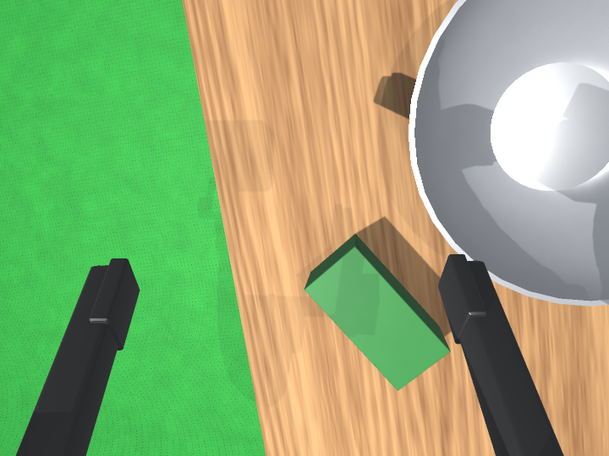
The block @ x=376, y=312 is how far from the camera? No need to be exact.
282 mm
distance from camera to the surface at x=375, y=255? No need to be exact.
318 mm
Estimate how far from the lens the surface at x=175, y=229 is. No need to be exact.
1247 mm
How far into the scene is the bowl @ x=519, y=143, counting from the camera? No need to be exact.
290 mm
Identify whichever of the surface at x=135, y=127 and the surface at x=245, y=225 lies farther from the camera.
The surface at x=135, y=127
